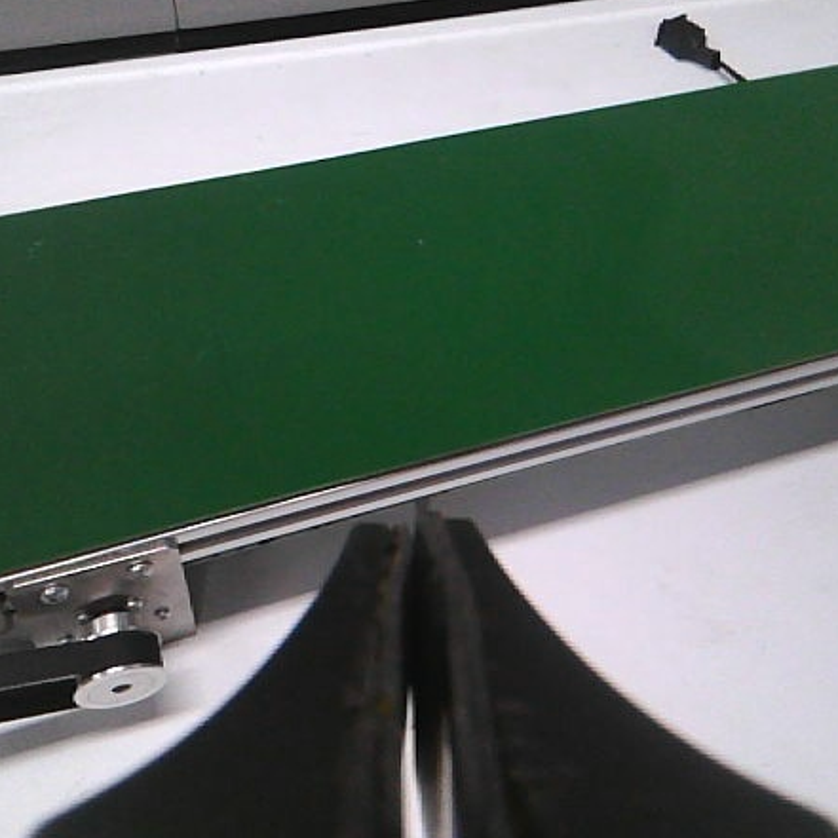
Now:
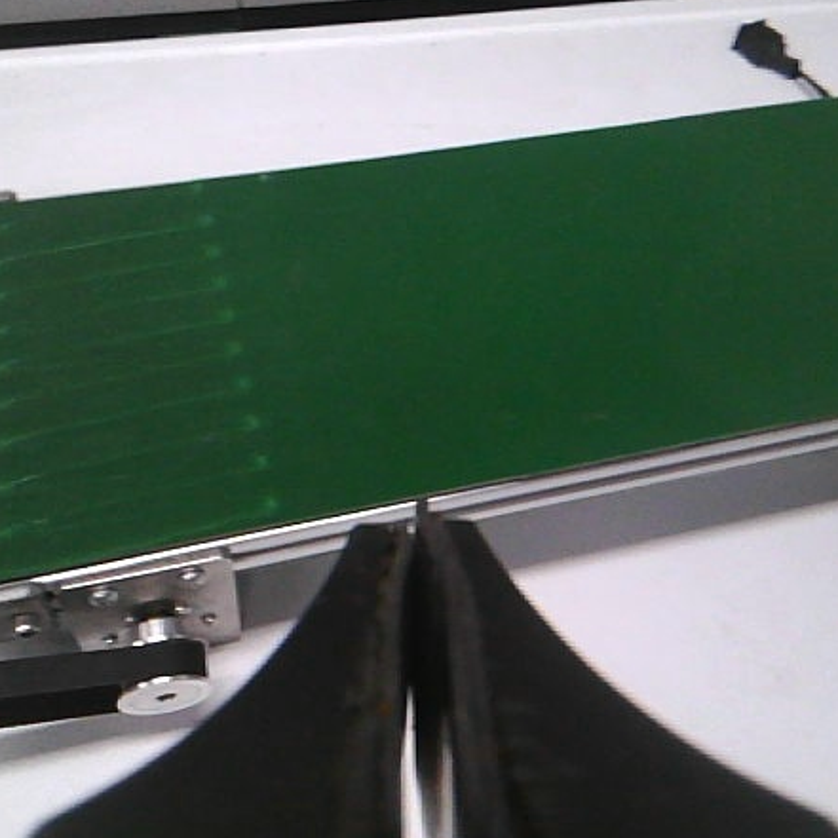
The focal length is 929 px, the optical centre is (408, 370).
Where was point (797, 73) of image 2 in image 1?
[717, 63]
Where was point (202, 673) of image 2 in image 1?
[156, 662]
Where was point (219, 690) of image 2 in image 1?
[180, 682]
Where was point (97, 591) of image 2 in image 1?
[48, 588]
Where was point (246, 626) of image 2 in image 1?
[200, 619]
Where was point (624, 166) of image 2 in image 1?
[545, 158]
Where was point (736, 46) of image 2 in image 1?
[659, 41]
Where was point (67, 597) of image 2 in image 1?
[19, 596]
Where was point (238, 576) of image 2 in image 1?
[187, 567]
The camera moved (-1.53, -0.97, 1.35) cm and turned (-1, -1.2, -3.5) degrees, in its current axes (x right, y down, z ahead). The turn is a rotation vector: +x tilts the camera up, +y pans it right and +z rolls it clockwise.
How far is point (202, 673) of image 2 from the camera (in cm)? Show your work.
Same point in image 1: (156, 662)
Lens distortion: small
Corrected for the turn = (156, 662) rotated by (1, 1.2, 3.5) degrees = (161, 628)
Disparity in y = 628 - 673 = -45 px
Pixels from centre = 628 - 370 = 258 px
Depth = (focal length * move down - pixels from centre * move ahead) / disparity = (929 * (-0.97) - 258 * 1.35) / (-45) = (-901.13 - 348.3) / (-45) = -1249.43 / (-45) = 27.8 cm
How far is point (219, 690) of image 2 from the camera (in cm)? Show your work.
Same point in image 1: (180, 682)
Lens distortion: small
Corrected for the turn = (180, 682) rotated by (1, 1.2, 3.5) degrees = (184, 649)
Disparity in y = 649 - 690 = -41 px
Pixels from centre = 649 - 370 = 279 px
Depth = (focal length * move down - pixels from centre * move ahead) / disparity = (929 * (-0.97) - 279 * 1.35) / (-41) = (-901.13 - 376.65) / (-41) = -1277.78 / (-41) = 31.2 cm
